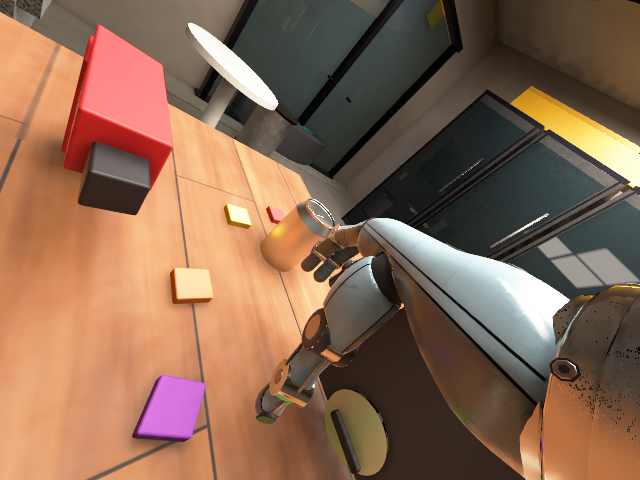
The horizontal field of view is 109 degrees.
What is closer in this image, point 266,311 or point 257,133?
point 266,311

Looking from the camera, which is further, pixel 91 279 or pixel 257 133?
pixel 257 133

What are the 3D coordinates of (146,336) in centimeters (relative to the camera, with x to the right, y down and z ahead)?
(-14.0, 7.8, 18.4)

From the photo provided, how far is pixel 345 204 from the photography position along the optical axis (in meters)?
3.97

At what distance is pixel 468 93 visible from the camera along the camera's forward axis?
11.981 feet

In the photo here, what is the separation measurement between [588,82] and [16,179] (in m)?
4.75

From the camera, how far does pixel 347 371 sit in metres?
0.21

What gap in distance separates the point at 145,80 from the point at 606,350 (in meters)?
0.27

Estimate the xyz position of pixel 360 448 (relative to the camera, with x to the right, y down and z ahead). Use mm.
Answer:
(33, 171, 188)

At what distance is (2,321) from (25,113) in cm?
21.7

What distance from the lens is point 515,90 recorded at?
326.7cm

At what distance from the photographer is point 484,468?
0.465 feet

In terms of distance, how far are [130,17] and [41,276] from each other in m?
2.93

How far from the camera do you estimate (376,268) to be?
106 millimetres

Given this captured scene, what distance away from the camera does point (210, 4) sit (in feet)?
6.68

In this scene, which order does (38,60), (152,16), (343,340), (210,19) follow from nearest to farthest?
1. (343,340)
2. (38,60)
3. (152,16)
4. (210,19)

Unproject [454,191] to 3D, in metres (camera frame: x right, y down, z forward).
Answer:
(1.458, -0.526, 2.480)

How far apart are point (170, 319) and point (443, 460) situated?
23.6 cm

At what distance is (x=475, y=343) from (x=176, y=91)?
2.94m

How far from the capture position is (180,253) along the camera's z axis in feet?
0.82

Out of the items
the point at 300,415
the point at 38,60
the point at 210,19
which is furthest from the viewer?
the point at 210,19

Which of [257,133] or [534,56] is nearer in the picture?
[257,133]

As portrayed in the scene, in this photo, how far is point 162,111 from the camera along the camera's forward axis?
16.8 centimetres
